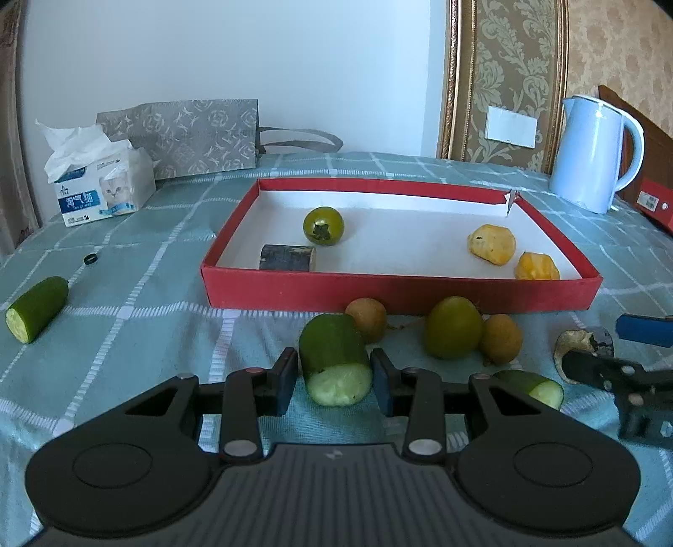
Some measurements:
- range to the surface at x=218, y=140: 449 millimeters
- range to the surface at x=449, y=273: 254 millimeters
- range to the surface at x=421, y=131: 762 millimeters
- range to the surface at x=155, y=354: 170 millimeters
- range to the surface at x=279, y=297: 200 millimeters
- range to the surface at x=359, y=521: 40 millimeters
